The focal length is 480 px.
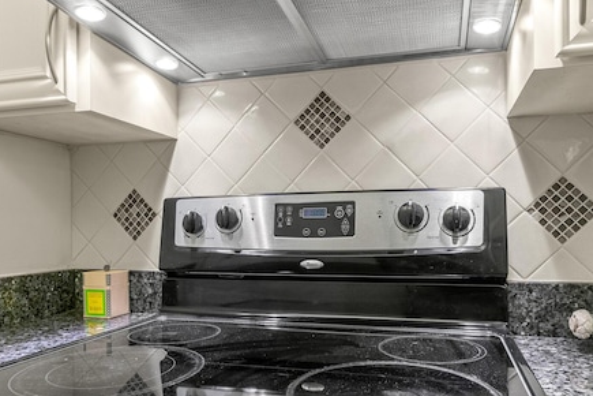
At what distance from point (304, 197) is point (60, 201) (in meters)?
0.77

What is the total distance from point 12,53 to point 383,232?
91 centimetres

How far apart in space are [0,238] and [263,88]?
0.79 meters

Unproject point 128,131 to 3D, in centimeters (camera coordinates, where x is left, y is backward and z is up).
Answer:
(44, -128, 17)

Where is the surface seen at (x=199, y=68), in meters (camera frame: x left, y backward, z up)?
(0.26, -1.30, 0.34)

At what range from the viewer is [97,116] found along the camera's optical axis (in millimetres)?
1110

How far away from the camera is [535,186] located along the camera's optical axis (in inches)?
42.7

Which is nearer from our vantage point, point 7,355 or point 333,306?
point 7,355

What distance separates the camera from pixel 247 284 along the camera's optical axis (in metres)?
1.18

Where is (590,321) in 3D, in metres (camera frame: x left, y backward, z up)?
(-0.58, -0.91, -0.24)

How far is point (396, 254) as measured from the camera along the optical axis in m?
1.05

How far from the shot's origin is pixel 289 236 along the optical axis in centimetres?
115

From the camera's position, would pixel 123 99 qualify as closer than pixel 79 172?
Yes

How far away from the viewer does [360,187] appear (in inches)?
47.4

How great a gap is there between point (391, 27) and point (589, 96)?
0.42m

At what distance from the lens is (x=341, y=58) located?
1.21 metres

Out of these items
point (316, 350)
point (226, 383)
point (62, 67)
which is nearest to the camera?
point (226, 383)

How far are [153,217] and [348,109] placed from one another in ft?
2.06

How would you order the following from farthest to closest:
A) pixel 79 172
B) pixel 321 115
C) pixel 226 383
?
pixel 79 172 > pixel 321 115 > pixel 226 383

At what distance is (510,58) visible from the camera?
3.45 ft

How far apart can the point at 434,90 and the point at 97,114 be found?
79 cm

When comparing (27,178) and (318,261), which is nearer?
(318,261)

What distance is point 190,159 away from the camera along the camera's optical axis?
1.36m
